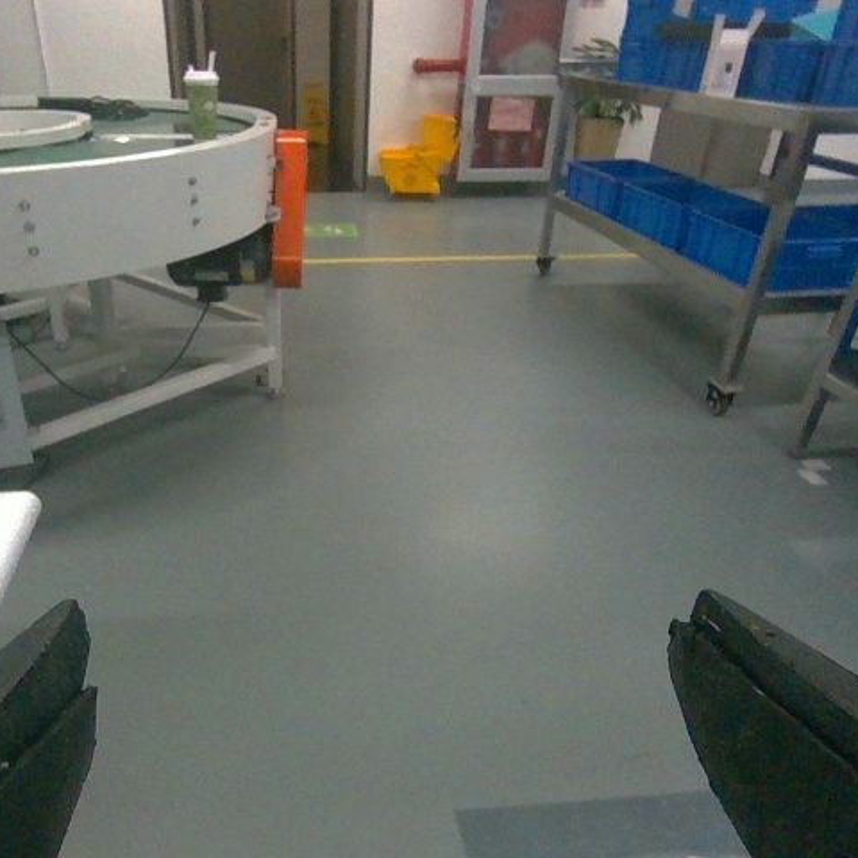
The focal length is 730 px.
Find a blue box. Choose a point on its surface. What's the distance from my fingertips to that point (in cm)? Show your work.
Where the fingertips would meet: at (390, 611), depth ≈ 10.0 cm
Blue box: at (780, 70), depth ≈ 231.6 cm
Forward = object depth - fingertip depth = 231.6 - 10.0 = 221.6 cm
Right of the fingertips ≈ 144.3 cm
Down from the fingertips ≈ -124.0 cm
Total distance = √(forward² + right² + down²) = √(221.6² + 144.3² + (-124.0)²) = 292.1 cm
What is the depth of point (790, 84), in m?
2.29
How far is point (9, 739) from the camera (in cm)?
7.8
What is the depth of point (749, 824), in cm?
9.0
